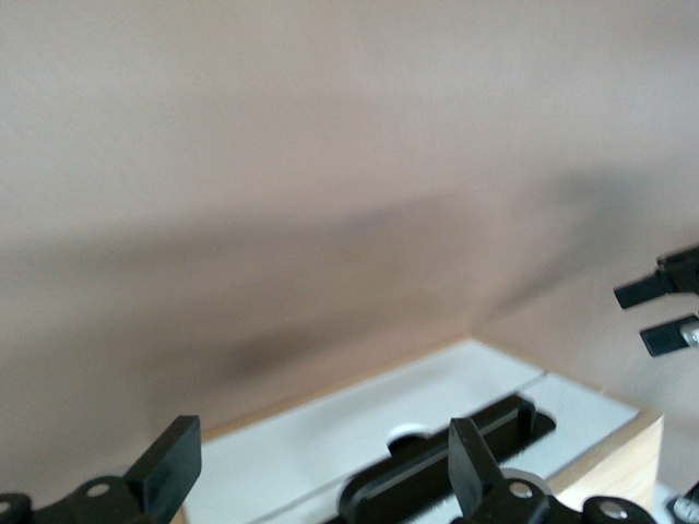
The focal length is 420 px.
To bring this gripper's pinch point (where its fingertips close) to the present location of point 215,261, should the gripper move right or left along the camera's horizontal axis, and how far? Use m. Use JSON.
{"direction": "left", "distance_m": 0.096}

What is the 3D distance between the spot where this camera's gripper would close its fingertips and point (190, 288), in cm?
20.0

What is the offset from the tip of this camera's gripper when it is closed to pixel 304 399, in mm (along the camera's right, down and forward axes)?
(-36, 64, 237)

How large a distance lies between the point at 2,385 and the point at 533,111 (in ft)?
1.75

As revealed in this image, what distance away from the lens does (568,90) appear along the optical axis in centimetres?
49.1

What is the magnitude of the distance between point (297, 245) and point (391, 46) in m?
0.19

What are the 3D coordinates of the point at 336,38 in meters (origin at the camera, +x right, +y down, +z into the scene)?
(-0.013, -0.182, 0.336)

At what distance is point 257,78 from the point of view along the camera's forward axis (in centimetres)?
31.2

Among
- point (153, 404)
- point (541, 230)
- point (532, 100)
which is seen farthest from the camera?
point (541, 230)

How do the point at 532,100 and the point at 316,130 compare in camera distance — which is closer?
the point at 316,130

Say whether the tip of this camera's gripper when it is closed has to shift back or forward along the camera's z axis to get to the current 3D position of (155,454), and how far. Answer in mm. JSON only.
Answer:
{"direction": "back", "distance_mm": 42}

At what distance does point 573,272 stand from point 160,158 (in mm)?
541

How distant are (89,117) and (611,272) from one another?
686 millimetres

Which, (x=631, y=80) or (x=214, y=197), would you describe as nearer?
(x=214, y=197)

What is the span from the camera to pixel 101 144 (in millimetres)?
271

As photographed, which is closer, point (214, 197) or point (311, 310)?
point (214, 197)

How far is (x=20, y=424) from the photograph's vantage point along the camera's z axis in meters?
0.28

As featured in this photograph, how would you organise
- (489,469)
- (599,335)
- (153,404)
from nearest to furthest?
1. (489,469)
2. (153,404)
3. (599,335)

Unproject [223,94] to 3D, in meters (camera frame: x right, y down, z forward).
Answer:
(-0.093, -0.124, 0.302)

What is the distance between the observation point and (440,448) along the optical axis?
279 mm

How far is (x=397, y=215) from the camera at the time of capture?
0.41 meters

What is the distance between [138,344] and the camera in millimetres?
311

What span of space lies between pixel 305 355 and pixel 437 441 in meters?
0.15

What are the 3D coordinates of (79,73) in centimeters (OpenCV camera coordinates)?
(-16.8, -11.8, 25.7)

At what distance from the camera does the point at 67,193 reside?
26.8 cm

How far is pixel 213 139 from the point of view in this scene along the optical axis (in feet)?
1.00

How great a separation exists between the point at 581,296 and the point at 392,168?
0.40 meters
